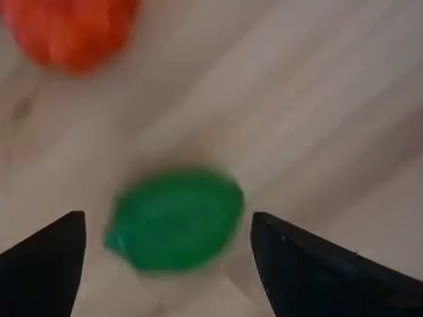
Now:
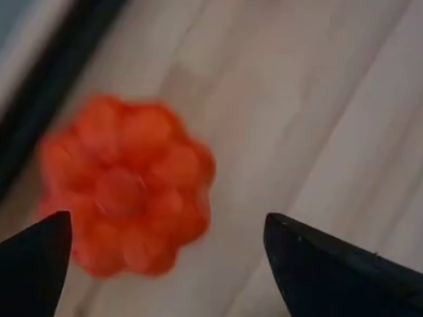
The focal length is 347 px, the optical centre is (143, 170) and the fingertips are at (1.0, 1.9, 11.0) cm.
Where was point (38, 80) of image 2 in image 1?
out of view
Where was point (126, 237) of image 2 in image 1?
[53, 28]
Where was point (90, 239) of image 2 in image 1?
[25, 24]
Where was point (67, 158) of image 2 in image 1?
out of view
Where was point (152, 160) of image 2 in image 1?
out of view
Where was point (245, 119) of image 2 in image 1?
out of view
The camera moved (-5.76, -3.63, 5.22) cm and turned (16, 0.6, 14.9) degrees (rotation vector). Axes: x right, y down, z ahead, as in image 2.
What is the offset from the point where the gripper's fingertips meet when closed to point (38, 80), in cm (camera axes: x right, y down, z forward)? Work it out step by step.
Match in image 1: out of view, so can't triangulate
Depth ≈ 16.7 cm
Right of the camera = (x - centre x) · depth / focal length = (38 - 143) · 16.7 / 347 = -5.1 cm
Down from the camera = (y - centre y) · depth / focal length = (80 - 170) · 16.7 / 347 = -4.3 cm
Offset = (right, down, depth) - fingertips = (-5.1, -4.3, 16.7) - (1.0, 1.9, 11.0) = (-6.1, -6.2, 5.7) cm
Between the fingers? no
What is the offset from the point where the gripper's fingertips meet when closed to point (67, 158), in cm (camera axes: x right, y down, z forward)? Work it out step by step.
Match in image 1: out of view, so can't triangulate
Depth ≈ 14.1 cm
Right of the camera = (x - centre x) · depth / focal length = (67 - 143) · 14.1 / 347 = -3.1 cm
Down from the camera = (y - centre y) · depth / focal length = (158 - 170) · 14.1 / 347 = -0.5 cm
Offset = (right, down, depth) - fingertips = (-3.1, -0.5, 14.1) - (1.0, 1.9, 11.0) = (-4.1, -2.4, 3.1) cm
Between the fingers? no
